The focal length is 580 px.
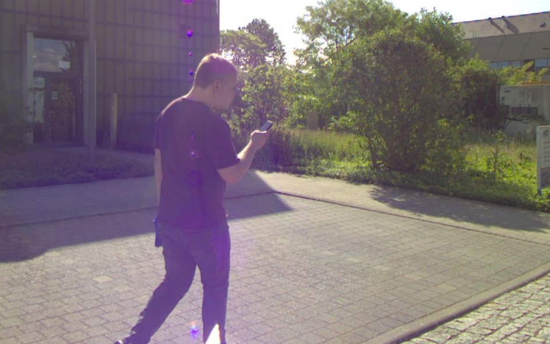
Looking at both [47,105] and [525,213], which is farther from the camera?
[47,105]

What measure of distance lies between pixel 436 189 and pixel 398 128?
2613 mm

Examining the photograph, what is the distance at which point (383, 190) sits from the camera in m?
10.7

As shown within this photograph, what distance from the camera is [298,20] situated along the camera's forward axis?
2738cm

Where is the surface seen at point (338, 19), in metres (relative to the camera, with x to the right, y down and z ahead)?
(3.05, -7.17, 28.49)

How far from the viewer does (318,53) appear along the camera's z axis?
103ft

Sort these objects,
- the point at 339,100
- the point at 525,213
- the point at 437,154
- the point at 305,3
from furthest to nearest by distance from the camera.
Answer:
the point at 305,3
the point at 437,154
the point at 339,100
the point at 525,213

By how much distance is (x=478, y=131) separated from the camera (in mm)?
23302

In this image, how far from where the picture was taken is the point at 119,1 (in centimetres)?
1892

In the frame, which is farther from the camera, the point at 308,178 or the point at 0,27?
the point at 0,27

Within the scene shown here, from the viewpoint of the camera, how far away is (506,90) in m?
24.8

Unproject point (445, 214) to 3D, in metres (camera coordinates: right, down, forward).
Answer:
(2.35, 0.54, 8.72)

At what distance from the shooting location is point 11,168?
434 inches

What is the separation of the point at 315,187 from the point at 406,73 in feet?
10.1

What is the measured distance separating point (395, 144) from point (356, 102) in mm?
1385

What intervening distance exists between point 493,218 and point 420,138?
375 centimetres

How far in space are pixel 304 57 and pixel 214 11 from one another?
8630 mm

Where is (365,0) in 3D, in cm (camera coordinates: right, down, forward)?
(416, -773, 2737)

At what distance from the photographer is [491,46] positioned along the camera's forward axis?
6974 cm

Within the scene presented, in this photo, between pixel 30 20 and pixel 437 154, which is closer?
pixel 437 154

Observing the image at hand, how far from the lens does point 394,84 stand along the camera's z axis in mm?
12131

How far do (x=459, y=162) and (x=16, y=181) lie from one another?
9.84 meters

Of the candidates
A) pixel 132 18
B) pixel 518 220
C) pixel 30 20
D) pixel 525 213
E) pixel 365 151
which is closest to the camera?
pixel 518 220
